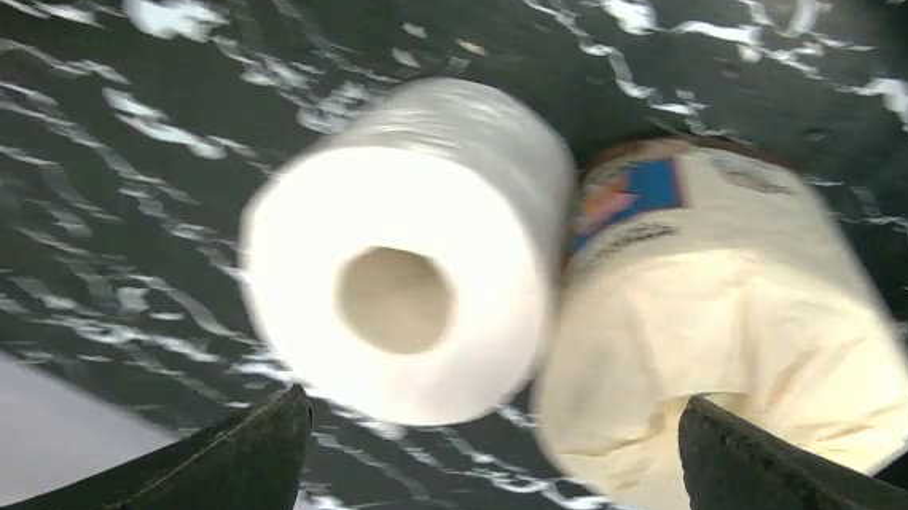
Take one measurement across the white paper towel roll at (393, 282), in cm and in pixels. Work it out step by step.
Real size ≈ 13.6 cm
Opposite edges: (370, 416), (429, 80)
Size in pixels = √((429 − 370)² + (416 − 80)²) = 341 px
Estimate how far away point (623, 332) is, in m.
0.180
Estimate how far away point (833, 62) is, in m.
0.237
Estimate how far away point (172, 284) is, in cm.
34.1
